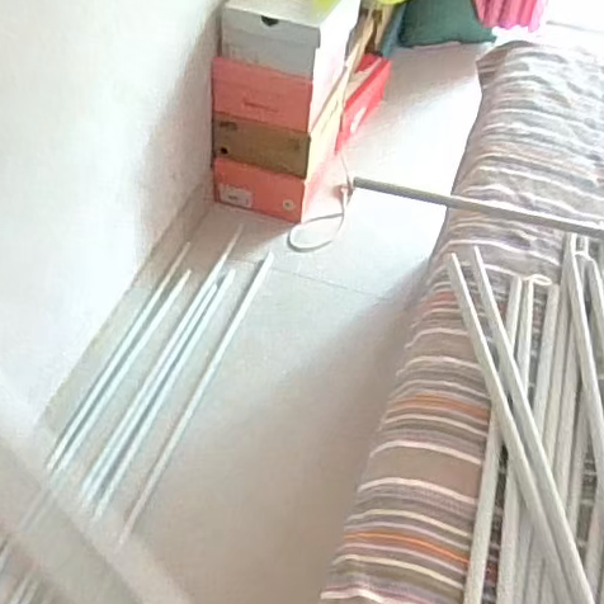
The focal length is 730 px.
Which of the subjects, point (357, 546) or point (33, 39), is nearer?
point (357, 546)

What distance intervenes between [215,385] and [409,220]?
2.115 feet

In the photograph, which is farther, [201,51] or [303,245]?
[303,245]

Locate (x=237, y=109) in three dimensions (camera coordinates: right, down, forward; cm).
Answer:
(-14.3, -42.7, 163.4)

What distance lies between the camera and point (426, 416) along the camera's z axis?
76.9 cm

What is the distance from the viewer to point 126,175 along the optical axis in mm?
1309

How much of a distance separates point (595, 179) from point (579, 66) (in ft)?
1.072

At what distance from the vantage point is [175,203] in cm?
157.3

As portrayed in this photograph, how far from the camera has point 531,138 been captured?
1.123 meters

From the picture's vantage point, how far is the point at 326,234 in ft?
5.730

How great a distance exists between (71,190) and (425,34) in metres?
1.671

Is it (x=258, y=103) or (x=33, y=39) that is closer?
(x=33, y=39)

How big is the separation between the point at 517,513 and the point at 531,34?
214.5 cm

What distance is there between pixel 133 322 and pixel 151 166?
30.8cm

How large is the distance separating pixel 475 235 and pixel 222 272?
2.387 ft

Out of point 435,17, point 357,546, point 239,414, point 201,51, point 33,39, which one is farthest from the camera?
point 435,17

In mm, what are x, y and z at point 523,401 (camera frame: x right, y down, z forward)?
(225, 101, 749)

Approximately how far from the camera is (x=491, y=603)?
0.623 metres

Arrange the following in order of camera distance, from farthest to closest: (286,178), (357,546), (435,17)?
(435,17)
(286,178)
(357,546)

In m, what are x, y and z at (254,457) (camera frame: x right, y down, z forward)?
(-0.084, 0.273, 1.283)

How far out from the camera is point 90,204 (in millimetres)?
1206

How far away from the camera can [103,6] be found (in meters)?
1.094

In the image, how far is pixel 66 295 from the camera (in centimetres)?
118.7
